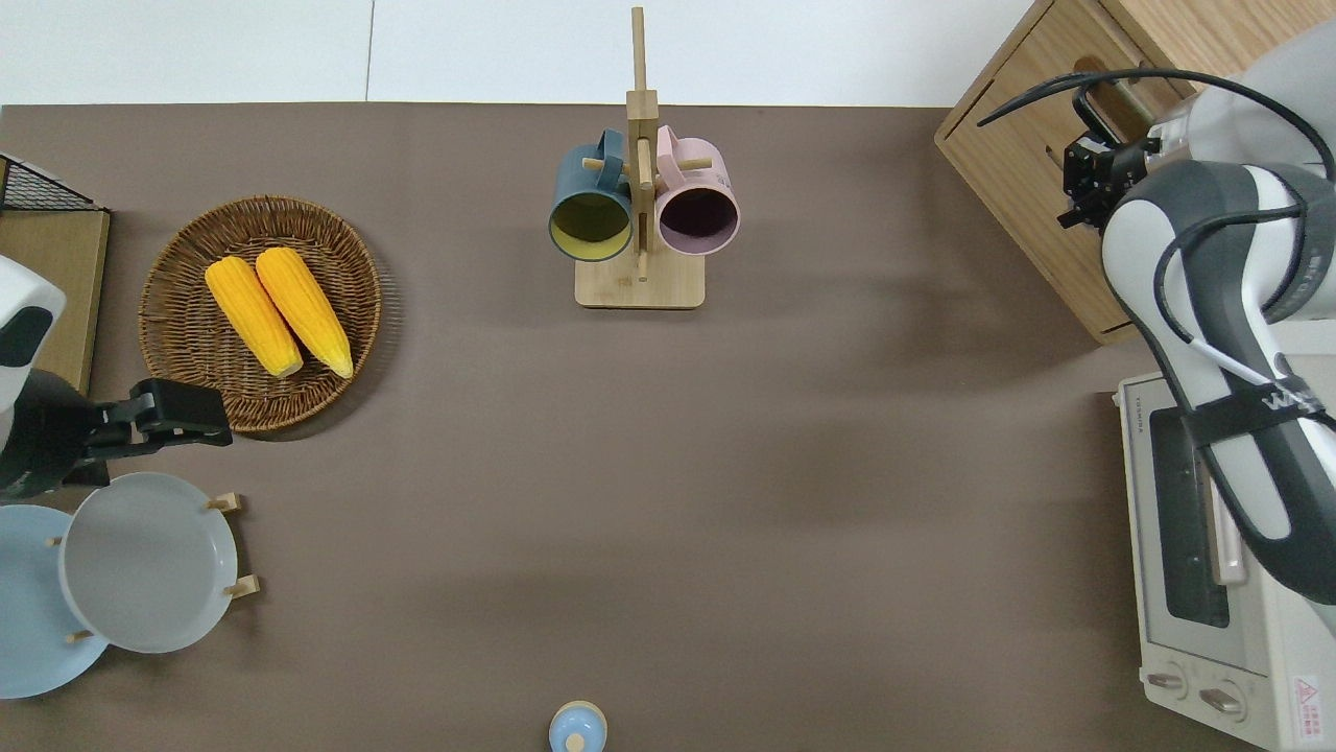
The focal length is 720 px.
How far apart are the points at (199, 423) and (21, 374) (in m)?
0.11
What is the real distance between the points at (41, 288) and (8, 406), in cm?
5.9
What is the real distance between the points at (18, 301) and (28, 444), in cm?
7.8
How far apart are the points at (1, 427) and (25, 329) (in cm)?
4.9
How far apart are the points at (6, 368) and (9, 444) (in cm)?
4.6
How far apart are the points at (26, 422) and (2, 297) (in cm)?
6.8
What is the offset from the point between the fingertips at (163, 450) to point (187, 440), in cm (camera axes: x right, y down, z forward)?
4.9, -1.2, -4.8
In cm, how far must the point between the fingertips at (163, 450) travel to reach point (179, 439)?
7.1
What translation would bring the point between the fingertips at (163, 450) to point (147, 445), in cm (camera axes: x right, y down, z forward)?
3.8, -1.0, -6.9
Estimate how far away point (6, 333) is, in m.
0.34
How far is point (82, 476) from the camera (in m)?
0.50
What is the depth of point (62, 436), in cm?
38.9
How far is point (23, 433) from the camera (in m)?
0.37
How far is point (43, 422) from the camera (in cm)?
37.8
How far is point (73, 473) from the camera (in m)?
0.49
